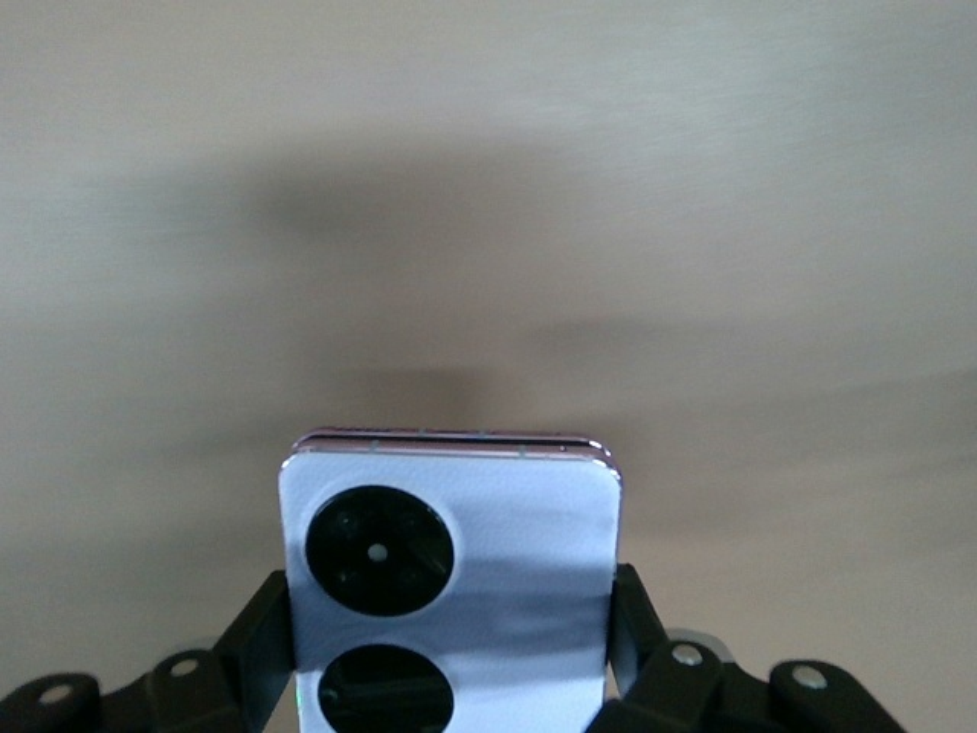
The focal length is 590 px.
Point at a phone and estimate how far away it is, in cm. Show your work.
Location: (452, 556)
Endpoints: (289, 581), (612, 581)
Size in the image = 612 - 289 = 323 px
Actual size ≈ 7.0 cm
Distance from the camera = focal length · actual size / size in the image = 590 · 7.0 / 323 = 12.8 cm
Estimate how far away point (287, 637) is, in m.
0.138
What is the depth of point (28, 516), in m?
0.233
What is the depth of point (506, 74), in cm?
17.6
